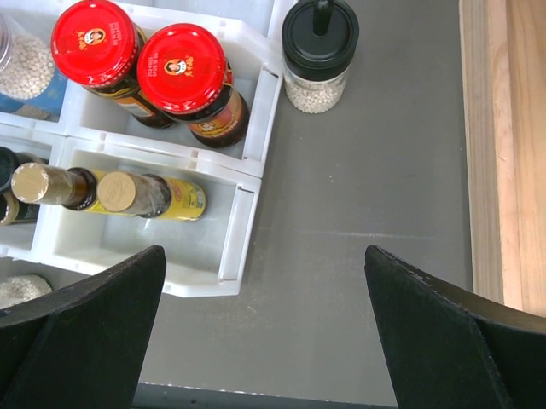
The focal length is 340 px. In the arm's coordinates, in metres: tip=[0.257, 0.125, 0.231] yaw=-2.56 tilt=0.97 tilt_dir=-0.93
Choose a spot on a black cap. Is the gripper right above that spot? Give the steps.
Black cap: pixel (319, 27)
Spot straight below the gripper: (285, 245)
Offset right in the image ≈ 0.032 m
Offset up in the image ≈ 0.165 m
Image right, in the arm's axes = (cos(yaw), sin(yaw)) = (cos(-2.56), sin(-2.56)) = (-0.836, -0.549)
Image up, in the arm's axes = (-sin(yaw), cos(yaw)) = (0.549, -0.836)
Move = offset right × image right + offset up × image up = 0.032 × (-0.836, -0.549) + 0.165 × (0.549, -0.836) = (0.064, -0.156) m
Goal = tip + move = (0.257, 0.125) + (0.064, -0.156) = (0.321, -0.031) m
Distance to move = √(0.064² + (-0.156)²) = 0.169 m
Lined up (within 0.02 m)? 0.169 ≥ 0.02, so no
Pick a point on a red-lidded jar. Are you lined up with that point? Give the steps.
Red-lidded jar: pixel (184, 70)
Spot straight below the gripper: (285, 245)
Offset right in the image ≈ -0.065 m
Offset up in the image ≈ 0.127 m
Image right, in the arm's axes = (cos(yaw), sin(yaw)) = (cos(-2.56), sin(-2.56)) = (-0.836, -0.549)
Image up, in the arm's axes = (-sin(yaw), cos(yaw)) = (0.549, -0.836)
Move = offset right × image right + offset up × image up = -0.065 × (-0.836, -0.549) + 0.127 × (0.549, -0.836) = (0.124, -0.070) m
Goal = tip + move = (0.257, 0.125) + (0.124, -0.070) = (0.381, 0.055) m
Distance to move = √(0.124² + (-0.070)²) = 0.142 m
Lined up (within 0.02 m)? 0.142 ≥ 0.02, so no
